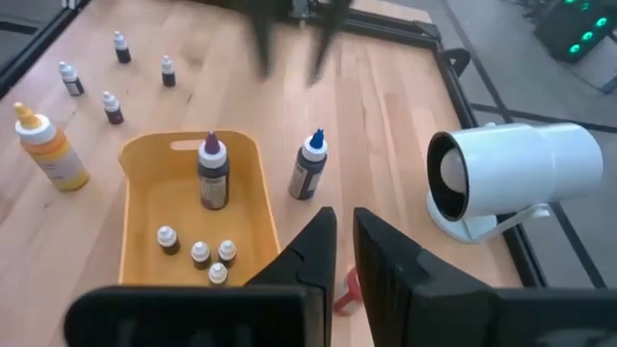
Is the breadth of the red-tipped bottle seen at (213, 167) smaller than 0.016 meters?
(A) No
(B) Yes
(A) No
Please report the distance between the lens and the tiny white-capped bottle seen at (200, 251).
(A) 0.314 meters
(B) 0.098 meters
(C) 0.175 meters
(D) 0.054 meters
(A) 0.314 meters
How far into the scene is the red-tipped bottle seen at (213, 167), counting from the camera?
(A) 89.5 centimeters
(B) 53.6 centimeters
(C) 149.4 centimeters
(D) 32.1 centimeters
(D) 32.1 centimeters
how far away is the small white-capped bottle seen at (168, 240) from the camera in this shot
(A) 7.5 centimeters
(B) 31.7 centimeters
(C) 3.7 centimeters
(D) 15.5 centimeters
(B) 31.7 centimeters
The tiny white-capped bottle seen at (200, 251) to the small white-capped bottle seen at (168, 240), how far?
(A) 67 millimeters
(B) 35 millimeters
(B) 35 millimeters
